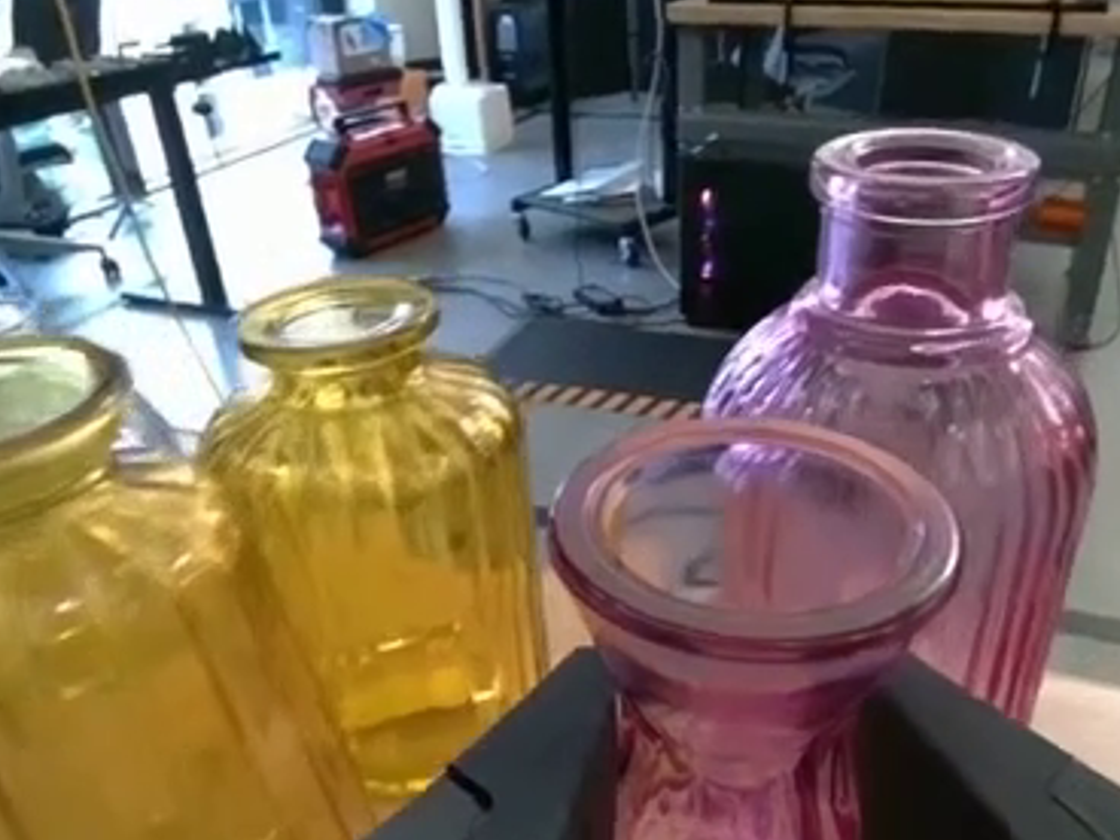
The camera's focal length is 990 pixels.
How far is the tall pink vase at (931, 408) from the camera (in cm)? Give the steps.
Real span ≈ 5.5 cm
Edge pixels: (730, 356), (1093, 451)
Apparent span = √((1093 − 730)² + (451 − 356)²) = 375 px
Distance = focal length × real span / apparent span = 990 × 5.5 / 375 = 14.5 cm
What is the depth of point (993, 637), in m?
0.148
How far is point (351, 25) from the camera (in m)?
3.652
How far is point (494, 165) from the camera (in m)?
4.301
